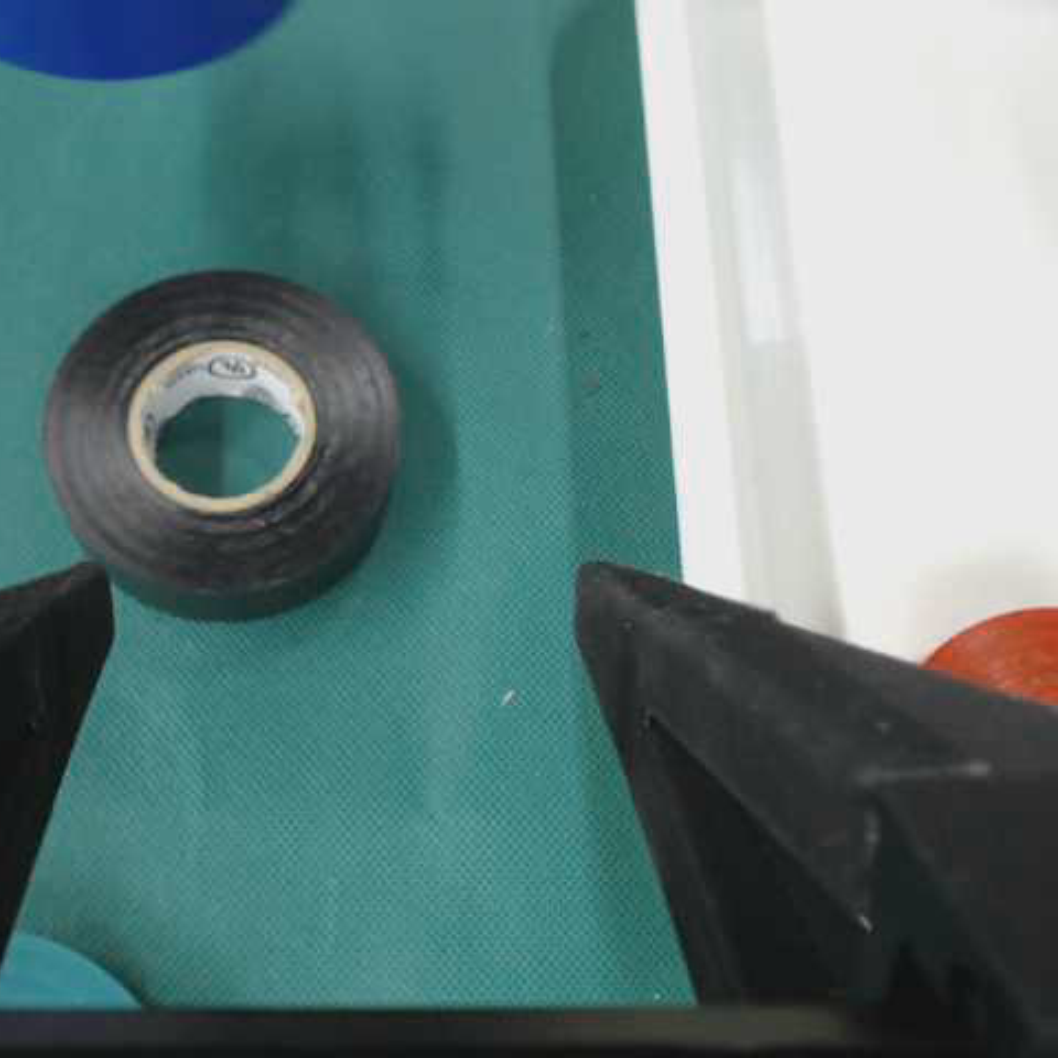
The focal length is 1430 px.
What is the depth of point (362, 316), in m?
0.31
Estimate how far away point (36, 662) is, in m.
0.13
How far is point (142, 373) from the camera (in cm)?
28.3
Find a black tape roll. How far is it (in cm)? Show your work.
Position in the image: (252, 336)
Endpoints: (47, 446), (397, 446)
Apparent size = 397 - 47 = 350 px
Actual size ≈ 6.8 cm
Depth = focal length × actual size / apparent size = 1430 × 6.8 / 350 = 27.8 cm
